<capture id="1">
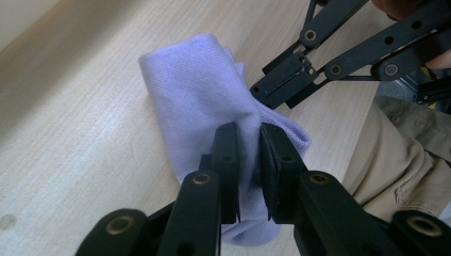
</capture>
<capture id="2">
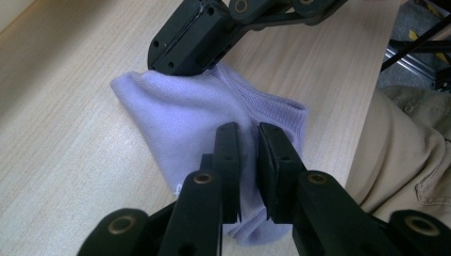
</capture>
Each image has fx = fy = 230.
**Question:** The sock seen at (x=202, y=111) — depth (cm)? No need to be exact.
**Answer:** About 9 centimetres from the camera.

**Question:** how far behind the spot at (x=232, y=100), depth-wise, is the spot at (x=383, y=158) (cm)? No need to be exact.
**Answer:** Estimated 13 centimetres.

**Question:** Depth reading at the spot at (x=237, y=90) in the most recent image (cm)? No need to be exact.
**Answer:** That's 10 centimetres.

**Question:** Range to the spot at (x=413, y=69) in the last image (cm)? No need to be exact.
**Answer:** Approximately 109 centimetres.

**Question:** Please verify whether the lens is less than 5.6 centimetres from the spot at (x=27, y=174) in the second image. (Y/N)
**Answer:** N

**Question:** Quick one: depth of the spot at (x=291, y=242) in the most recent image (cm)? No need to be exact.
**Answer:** I'd estimate 11 centimetres.

